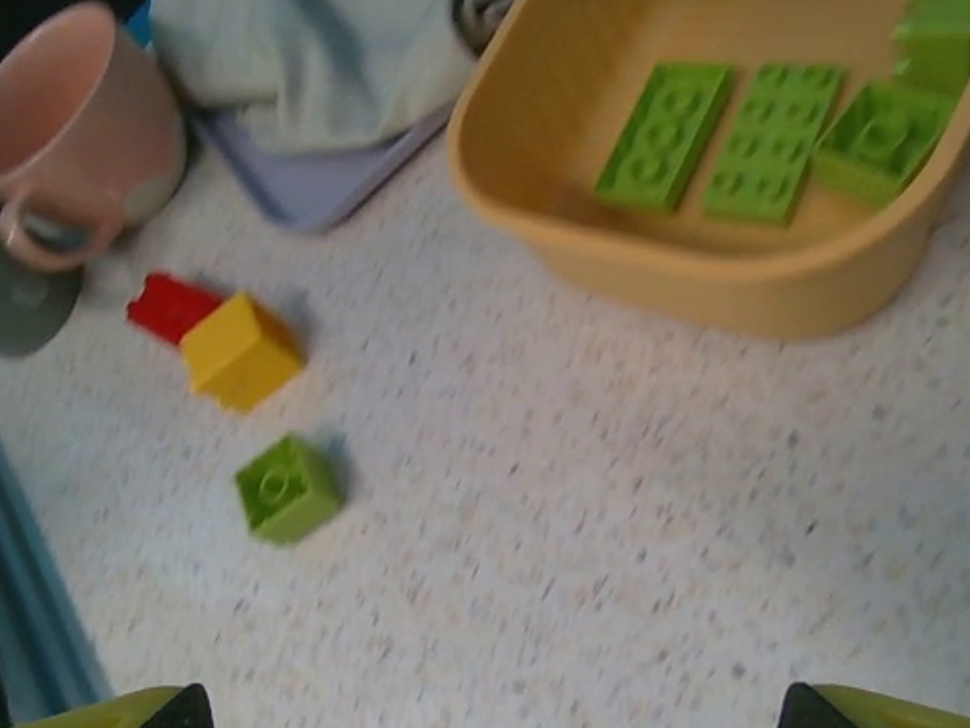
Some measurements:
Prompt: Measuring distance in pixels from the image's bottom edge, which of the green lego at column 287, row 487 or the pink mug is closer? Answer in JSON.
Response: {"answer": "the green lego"}

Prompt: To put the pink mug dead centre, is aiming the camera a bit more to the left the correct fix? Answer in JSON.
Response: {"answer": "yes"}

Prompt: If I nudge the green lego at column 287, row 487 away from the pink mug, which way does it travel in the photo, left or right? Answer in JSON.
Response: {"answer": "right"}

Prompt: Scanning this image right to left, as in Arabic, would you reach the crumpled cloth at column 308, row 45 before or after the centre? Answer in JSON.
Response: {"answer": "after"}

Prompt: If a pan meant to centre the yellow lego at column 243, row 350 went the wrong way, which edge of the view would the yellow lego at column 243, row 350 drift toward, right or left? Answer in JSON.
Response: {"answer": "left"}

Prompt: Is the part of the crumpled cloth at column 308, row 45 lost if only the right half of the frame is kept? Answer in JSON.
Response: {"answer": "yes"}

